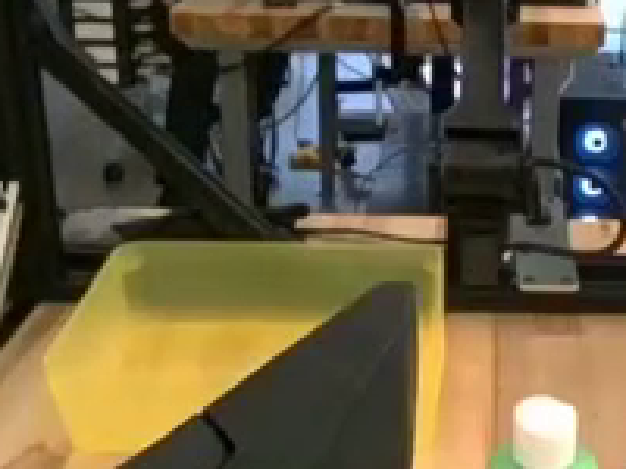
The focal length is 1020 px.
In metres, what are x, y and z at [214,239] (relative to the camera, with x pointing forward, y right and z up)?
(0.901, -0.078, -0.003)

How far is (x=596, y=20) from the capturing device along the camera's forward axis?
5.707ft

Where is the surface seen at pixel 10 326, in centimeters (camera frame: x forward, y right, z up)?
(86.8, -23.0, -7.0)

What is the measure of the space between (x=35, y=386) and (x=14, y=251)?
0.414ft

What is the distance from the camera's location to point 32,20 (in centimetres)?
79.1

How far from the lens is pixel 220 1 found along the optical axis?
1898mm

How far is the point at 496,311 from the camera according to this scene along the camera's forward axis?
0.84 m

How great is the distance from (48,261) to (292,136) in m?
2.37

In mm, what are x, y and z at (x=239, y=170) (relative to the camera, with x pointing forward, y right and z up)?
(1996, -129, 124)

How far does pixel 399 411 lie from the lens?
0.09m

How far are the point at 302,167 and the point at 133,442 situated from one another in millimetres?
2584

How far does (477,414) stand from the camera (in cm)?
71.5

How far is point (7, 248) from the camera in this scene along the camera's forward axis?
844 millimetres

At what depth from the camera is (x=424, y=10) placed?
5.930 feet

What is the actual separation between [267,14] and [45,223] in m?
1.04

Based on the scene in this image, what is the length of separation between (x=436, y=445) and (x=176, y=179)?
296 mm

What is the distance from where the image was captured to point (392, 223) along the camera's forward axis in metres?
1.00
